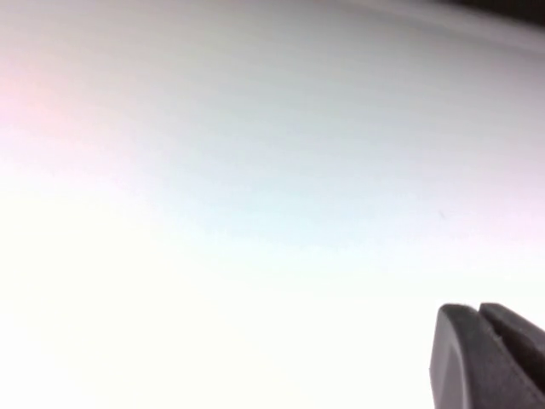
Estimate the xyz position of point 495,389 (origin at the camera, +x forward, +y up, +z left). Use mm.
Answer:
(77, -27, -34)

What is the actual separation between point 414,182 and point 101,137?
0.795ft

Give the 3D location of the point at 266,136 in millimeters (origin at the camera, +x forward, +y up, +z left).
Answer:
(402, 59, 2)

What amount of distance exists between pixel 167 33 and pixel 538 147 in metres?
0.327

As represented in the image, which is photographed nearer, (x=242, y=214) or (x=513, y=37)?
(x=242, y=214)

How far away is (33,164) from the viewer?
36.2cm

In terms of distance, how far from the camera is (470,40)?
0.476 m

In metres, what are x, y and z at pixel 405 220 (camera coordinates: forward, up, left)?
(0.397, -0.007, -0.105)

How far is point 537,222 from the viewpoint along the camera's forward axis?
0.417 m

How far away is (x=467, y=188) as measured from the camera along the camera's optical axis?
0.417 meters

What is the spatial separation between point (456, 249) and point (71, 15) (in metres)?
0.352

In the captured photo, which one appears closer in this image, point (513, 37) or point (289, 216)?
point (289, 216)

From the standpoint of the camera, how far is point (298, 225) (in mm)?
380

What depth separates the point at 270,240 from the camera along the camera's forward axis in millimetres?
372

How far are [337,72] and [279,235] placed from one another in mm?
158

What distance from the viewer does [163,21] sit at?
0.425 metres

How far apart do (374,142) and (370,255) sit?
96 millimetres

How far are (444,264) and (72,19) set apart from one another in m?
0.346

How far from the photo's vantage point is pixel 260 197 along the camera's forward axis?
38.3cm

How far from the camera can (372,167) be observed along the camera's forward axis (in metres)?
0.409

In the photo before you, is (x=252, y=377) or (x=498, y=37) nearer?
(x=252, y=377)
